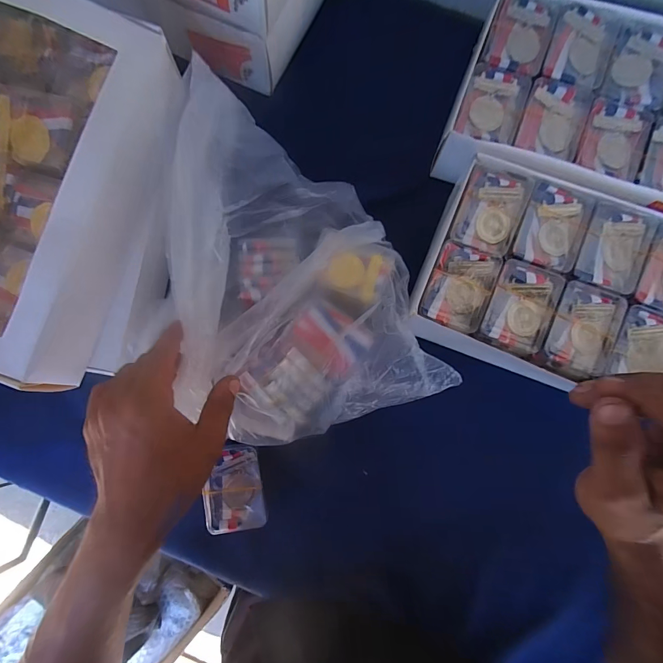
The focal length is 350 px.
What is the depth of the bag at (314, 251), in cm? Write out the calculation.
Edge pixels: (192, 57), (371, 413)
Real span ≈ 35.2 cm
Span in pixels = √((371 − 192)² + (413 − 57)²) = 398 px
Distance = focal length × real span / span in pixels = 350 × 35.2 / 398 = 31.0 cm
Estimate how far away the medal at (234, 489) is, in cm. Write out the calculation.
Edge pixels: (234, 444), (234, 533)
Real span ≈ 8.5 cm
Span in pixels = 533 − 444 = 89 px
Distance = focal length × real span / span in pixels = 350 × 8.5 / 89 = 33.4 cm
